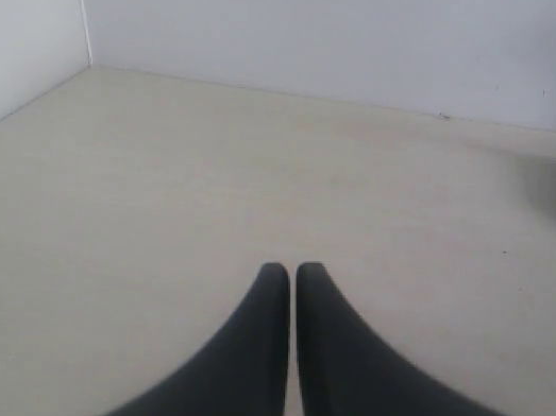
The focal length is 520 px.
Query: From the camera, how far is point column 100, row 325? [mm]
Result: about 367 millimetres
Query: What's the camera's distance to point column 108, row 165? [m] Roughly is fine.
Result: about 0.54 metres
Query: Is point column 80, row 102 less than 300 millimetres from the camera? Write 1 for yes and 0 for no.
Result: 0
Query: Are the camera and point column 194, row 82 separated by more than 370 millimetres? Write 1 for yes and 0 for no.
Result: 1
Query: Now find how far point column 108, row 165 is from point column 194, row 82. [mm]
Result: about 246 millimetres
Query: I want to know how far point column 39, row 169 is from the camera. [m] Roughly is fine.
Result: about 0.53 metres
